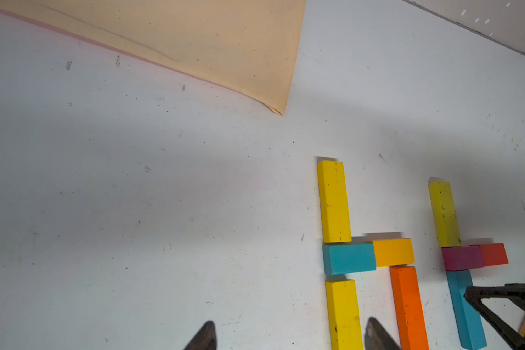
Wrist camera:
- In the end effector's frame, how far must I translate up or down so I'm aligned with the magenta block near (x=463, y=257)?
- The gripper should go 13.2 cm down.
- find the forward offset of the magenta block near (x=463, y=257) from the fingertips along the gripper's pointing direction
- Something like 19.5 cm.
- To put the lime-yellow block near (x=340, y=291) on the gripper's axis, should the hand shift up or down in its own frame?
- Move the gripper down.
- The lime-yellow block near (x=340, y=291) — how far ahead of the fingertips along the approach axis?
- 12.0 cm from the fingertips.
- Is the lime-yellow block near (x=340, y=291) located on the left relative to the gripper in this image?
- No
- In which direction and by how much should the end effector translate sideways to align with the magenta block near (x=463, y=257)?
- That's 24.2 cm to the right.
